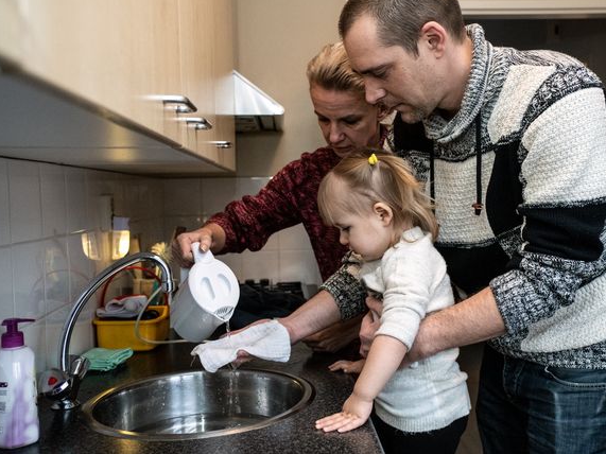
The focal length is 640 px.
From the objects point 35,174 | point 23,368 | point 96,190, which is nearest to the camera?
point 23,368

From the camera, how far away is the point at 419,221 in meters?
1.27

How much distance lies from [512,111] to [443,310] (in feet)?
1.19

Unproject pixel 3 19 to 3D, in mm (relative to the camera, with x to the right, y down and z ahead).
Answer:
(-174, -120, 383)

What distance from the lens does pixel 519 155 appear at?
1077 millimetres

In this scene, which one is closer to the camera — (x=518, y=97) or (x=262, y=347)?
(x=518, y=97)

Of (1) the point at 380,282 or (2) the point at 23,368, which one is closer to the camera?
(2) the point at 23,368

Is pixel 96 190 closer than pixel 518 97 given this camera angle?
No

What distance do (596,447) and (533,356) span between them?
0.63ft

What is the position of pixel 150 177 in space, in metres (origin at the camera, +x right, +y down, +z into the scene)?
(-0.56, -0.18, 2.39)

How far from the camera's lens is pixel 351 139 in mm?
1618

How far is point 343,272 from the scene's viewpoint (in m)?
1.47

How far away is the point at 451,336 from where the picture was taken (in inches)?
42.7

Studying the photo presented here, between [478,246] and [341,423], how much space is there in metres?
0.43

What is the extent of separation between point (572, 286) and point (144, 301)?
1.06 metres

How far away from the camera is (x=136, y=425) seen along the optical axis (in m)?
1.35

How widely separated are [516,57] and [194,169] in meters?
1.06

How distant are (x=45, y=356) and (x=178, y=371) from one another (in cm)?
28

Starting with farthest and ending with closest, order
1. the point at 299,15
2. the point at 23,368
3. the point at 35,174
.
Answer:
the point at 299,15
the point at 35,174
the point at 23,368

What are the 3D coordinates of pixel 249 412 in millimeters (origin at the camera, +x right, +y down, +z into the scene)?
(-117, 408, 1421)

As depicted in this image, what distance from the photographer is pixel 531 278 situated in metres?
1.01

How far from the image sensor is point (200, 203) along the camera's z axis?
8.59 ft

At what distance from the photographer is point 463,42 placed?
3.80 feet
